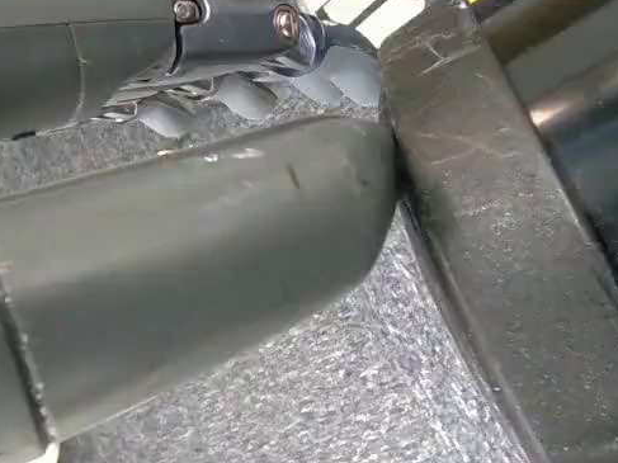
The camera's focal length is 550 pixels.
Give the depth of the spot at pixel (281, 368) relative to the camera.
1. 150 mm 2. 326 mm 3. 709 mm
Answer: 3
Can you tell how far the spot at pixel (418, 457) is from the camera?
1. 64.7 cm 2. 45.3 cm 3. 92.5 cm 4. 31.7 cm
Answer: 1
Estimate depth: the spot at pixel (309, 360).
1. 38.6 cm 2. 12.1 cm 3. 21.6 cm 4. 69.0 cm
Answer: 4
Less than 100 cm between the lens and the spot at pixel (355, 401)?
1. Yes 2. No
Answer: 1
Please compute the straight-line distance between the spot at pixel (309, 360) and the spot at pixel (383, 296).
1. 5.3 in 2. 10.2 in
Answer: 1
